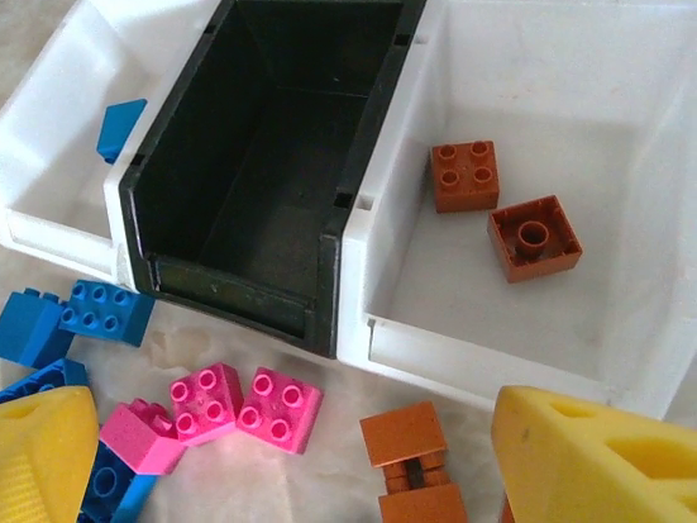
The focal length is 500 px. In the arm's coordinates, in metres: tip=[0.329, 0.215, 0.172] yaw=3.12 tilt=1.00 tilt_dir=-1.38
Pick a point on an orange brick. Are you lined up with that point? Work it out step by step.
Orange brick: pixel (409, 446)
Where the gripper would land if lowered straight down: (394, 461)
Error right in the picture ≈ 0.007 m
Error up in the picture ≈ 0.005 m
Picture right, in the arm's axes = (cos(yaw), sin(yaw)) = (cos(3.12), sin(3.12)) = (-1.000, 0.022)
Picture up, in the arm's axes = (-sin(yaw), cos(yaw)) = (-0.022, -1.000)
Move = error right × picture right + error up × picture up = 0.007 × (-1.000, 0.022) + 0.005 × (-0.022, -1.000) = (-0.007, -0.005) m
New position = tip + move = (0.329, 0.215) + (-0.007, -0.005) = (0.322, 0.210) m
Length of the move = √((-0.007)² + (-0.005)²) = 0.009 m
Lined up (within 0.02 m)? 0.009 < 0.02, so yes
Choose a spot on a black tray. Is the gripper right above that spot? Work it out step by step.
Black tray: pixel (235, 288)
Where the gripper would land if lowered straight down: (394, 461)
Error right in the picture ≈ -0.068 m
Error up in the picture ≈ 0.079 m
Picture right, in the arm's axes = (cos(yaw), sin(yaw)) = (cos(3.12), sin(3.12)) = (-1.000, 0.022)
Picture up, in the arm's axes = (-sin(yaw), cos(yaw)) = (-0.022, -1.000)
Move = error right × picture right + error up × picture up = -0.068 × (-1.000, 0.022) + 0.079 × (-0.022, -1.000) = (0.066, -0.080) m
New position = tip + move = (0.329, 0.215) + (0.066, -0.080) = (0.395, 0.135) m
Length of the move = √(0.066² + (-0.080)²) = 0.104 m
Lined up (within 0.02 m)? 0.104 ≥ 0.02, so no
